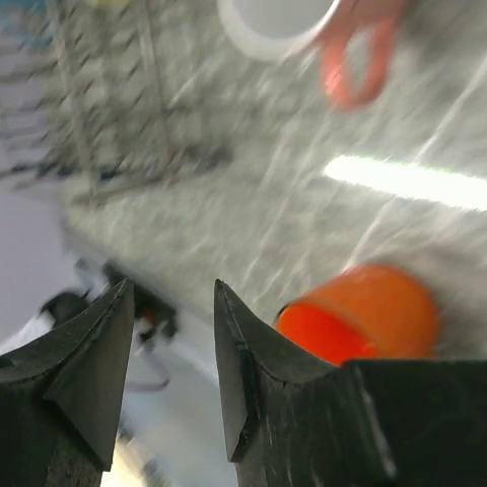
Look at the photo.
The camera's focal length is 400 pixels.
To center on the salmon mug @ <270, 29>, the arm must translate right.
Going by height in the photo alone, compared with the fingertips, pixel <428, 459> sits lower.
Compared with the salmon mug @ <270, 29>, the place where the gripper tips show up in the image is lower.
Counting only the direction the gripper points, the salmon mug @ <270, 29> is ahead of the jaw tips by 14.2 cm.
